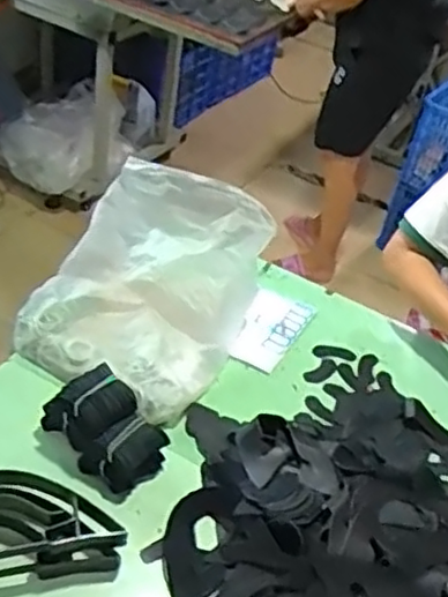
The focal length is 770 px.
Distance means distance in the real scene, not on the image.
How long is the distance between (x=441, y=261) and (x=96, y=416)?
2.267ft

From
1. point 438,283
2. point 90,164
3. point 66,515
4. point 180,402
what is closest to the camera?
point 66,515

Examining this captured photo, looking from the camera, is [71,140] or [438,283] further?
[71,140]

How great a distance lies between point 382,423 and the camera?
118.4 centimetres

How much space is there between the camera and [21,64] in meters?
2.499

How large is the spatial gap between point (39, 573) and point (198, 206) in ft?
2.120

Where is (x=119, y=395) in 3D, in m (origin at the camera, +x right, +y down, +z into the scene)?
(-0.137, 0.128, 0.994)

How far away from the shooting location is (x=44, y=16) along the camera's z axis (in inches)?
83.49

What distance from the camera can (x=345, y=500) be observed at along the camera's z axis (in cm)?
97.3

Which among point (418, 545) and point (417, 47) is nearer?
point (418, 545)

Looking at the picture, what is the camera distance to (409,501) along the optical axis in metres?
1.021

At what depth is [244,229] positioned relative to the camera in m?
1.236

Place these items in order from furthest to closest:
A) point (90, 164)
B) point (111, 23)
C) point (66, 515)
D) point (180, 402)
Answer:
point (90, 164), point (111, 23), point (180, 402), point (66, 515)

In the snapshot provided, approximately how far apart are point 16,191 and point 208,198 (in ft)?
4.308

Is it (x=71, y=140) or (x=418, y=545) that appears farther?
(x=71, y=140)

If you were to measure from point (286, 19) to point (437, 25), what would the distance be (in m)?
0.431

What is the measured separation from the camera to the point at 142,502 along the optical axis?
38.31 inches

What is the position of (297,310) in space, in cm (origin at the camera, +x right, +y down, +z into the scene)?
(13.1, 2.2, 137.3)

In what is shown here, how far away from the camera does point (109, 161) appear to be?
2.381 m

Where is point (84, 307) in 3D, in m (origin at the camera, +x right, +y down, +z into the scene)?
(-0.213, 0.015, 1.171)

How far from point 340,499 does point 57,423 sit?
0.387 metres

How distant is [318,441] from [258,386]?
6.32 inches

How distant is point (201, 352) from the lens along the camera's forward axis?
3.895ft
